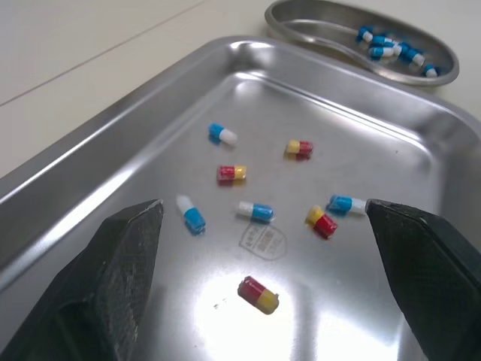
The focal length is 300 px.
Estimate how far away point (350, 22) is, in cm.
32.7
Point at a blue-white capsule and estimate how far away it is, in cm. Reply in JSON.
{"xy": [189, 213], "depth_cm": 14.8}
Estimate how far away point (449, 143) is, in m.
0.200
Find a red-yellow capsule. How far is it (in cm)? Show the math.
Pixel: (258, 292)
Edge pixels: (240, 283), (277, 308)
Size in the image = sqrt((277 - 240)^2 + (308 - 283)^2) = 45 px
Physical size: about 1.8 cm
Distance from the camera = focal length * physical size / size in the image = 300 * 1.8 / 45 = 12.0 cm
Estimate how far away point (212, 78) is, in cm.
22.5
